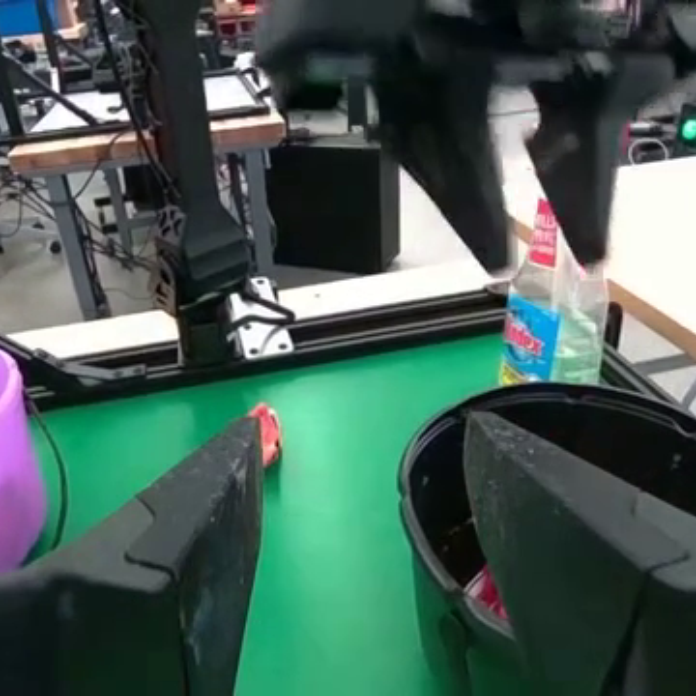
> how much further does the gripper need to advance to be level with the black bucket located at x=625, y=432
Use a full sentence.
Counting only the direction the gripper points, the black bucket located at x=625, y=432 is ahead of the jaw tips by 0.217 meters.
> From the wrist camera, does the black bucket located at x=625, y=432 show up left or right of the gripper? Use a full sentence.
To line up with the black bucket located at x=625, y=432, the gripper must shift right.
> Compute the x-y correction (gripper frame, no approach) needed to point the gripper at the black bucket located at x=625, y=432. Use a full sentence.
To line the gripper up with the black bucket located at x=625, y=432 in its own frame, it should move 0.172 meters right and 0.115 meters down.
